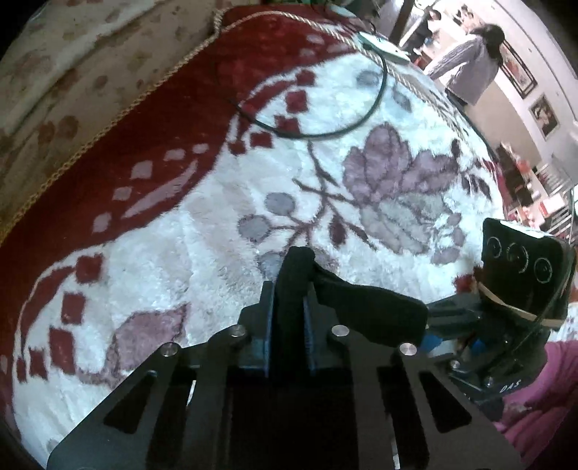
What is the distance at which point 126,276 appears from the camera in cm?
10.7

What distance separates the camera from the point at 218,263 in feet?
0.428

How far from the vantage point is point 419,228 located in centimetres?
20.6

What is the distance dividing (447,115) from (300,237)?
0.929 feet

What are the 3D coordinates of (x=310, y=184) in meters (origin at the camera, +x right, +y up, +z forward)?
(0.022, 0.048, 0.197)

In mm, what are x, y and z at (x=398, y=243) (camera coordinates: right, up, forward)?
(113, -6, 204)

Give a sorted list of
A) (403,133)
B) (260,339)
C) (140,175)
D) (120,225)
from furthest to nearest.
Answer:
(403,133), (140,175), (120,225), (260,339)

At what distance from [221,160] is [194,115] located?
71 millimetres

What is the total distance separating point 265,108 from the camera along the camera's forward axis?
202 mm

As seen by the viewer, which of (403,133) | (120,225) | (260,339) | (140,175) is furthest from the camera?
(403,133)

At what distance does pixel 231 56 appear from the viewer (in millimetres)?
183

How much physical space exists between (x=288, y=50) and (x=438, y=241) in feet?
0.887

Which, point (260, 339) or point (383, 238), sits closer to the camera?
point (260, 339)

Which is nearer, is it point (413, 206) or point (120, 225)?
point (120, 225)

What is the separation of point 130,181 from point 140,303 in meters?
0.102

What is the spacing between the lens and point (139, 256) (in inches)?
4.56

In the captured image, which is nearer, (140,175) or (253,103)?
(140,175)

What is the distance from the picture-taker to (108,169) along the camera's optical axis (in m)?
0.143

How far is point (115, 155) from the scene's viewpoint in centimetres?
15.1

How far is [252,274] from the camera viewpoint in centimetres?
13.6

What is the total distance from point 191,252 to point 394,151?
0.207 metres

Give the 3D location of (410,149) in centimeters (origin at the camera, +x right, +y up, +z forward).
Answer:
(13.0, 9.1, 19.3)

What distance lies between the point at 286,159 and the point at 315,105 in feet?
0.220
